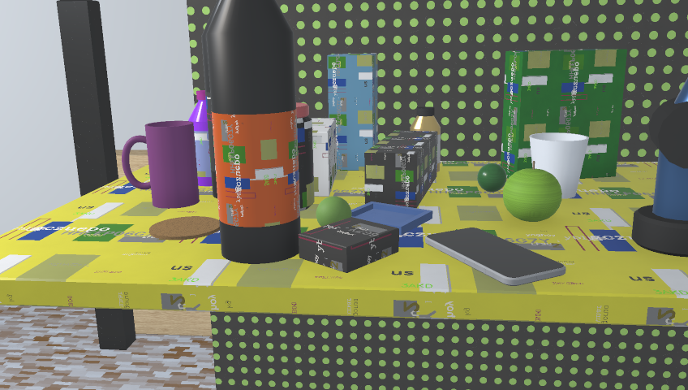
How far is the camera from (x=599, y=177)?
3.299 feet

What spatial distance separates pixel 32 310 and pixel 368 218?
2.47 m

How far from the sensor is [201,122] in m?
0.97

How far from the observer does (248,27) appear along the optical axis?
0.59 metres

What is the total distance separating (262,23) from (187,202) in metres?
0.36

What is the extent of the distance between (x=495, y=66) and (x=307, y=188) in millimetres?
704

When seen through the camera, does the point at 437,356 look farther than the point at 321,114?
Yes

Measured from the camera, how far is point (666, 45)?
4.313 feet

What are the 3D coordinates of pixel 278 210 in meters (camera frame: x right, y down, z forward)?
(-0.067, 0.015, 0.641)

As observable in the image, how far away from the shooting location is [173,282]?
23.73 inches

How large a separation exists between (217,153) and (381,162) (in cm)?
27.1

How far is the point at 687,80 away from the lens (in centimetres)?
63.9

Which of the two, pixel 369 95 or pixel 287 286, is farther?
pixel 369 95

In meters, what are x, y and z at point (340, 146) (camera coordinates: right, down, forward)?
(-0.006, -0.084, 1.087)

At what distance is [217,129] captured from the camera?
2.062 feet

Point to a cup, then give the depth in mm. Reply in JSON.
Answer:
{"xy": [560, 158], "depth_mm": 858}

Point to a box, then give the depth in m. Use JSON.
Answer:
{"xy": [564, 104], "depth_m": 0.963}

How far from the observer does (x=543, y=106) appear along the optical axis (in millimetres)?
957

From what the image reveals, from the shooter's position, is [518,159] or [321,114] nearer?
[518,159]
